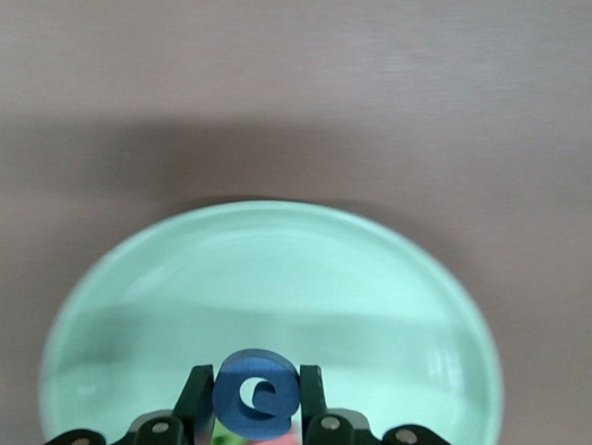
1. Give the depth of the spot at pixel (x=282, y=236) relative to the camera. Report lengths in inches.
7.4 inches
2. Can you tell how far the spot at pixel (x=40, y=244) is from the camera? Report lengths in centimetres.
19.7 centimetres
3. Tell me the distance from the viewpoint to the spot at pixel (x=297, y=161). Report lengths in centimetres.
18.8 centimetres
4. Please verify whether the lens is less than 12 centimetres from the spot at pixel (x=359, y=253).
No
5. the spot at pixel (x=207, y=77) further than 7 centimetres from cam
Yes
